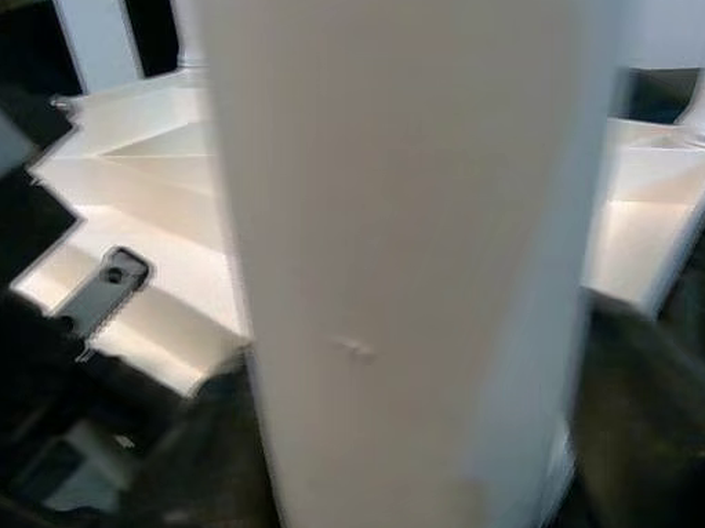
lens-to-point 255,368 distance: 6.1 centimeters
true distance point 614,408 to point 57,434: 14.2 centimeters
greater camera distance (point 2,197, point 614,408): point 2,197
range to point 57,434: 14.9 centimeters
point 602,512 range from camera: 6.2 centimeters
point 679,505 distance from lens: 5.7 centimeters
point 624,426 range from camera: 5.9 centimeters
point 602,512 → point 2,197 length: 10.3 centimeters
